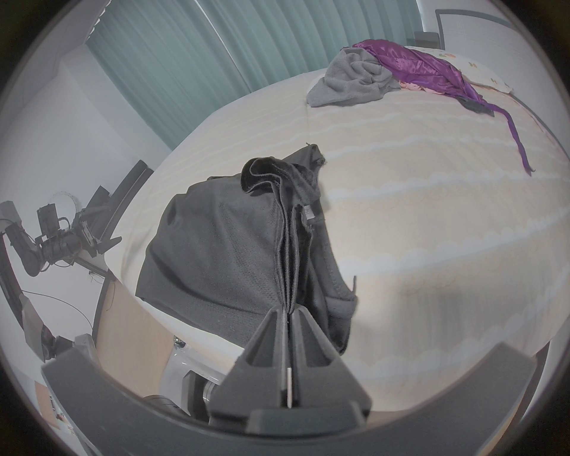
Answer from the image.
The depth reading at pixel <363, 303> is 0.097 m.
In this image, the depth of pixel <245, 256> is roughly 0.137 m.
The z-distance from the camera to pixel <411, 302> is 0.083 m.
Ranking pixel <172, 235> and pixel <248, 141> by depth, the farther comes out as pixel <248, 141>.
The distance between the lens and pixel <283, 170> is 0.159 m.
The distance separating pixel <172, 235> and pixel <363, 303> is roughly 0.246 m.
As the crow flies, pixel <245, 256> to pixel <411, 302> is 0.139 m.
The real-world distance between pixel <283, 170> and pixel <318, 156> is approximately 0.059 m.
